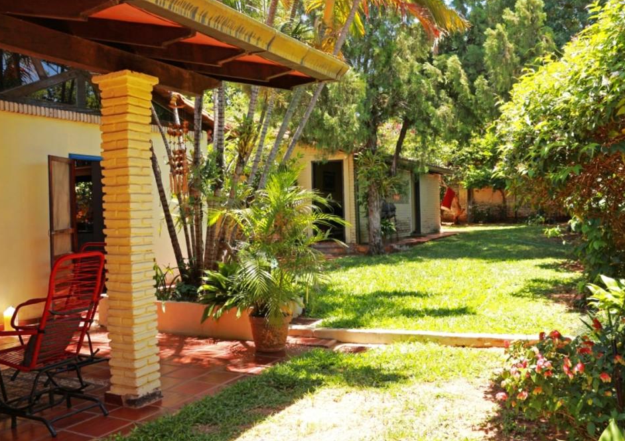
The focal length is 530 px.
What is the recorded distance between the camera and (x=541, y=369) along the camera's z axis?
10.8 ft

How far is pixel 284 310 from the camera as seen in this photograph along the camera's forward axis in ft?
20.0

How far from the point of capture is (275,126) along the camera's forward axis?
48.9ft

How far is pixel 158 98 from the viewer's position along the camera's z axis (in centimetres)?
995

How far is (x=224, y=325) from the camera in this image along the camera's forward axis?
692 cm

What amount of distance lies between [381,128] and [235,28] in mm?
14355

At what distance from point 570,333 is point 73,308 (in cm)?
508

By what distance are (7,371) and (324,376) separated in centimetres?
337

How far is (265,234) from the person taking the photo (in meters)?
6.02

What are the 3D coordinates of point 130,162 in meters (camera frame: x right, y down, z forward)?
(-1.55, -0.50, 4.58)

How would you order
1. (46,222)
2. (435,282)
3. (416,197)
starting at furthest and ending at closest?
(416,197), (435,282), (46,222)

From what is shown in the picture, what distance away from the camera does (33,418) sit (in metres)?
3.99

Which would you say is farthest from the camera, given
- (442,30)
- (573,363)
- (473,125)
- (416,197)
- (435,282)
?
(416,197)

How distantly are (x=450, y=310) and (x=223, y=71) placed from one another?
14.8ft

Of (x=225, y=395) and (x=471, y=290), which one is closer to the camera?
(x=225, y=395)

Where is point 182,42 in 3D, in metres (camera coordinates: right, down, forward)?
(-1.18, -1.62, 4.90)

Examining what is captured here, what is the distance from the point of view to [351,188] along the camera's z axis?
17536 mm

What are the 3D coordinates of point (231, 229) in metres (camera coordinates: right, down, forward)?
(-1.16, 0.12, 7.68)

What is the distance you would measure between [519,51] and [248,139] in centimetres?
1170

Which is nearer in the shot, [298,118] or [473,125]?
[298,118]

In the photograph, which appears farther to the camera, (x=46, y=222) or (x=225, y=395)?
(x=46, y=222)

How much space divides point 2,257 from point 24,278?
469 millimetres

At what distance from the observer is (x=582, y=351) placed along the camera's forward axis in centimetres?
335
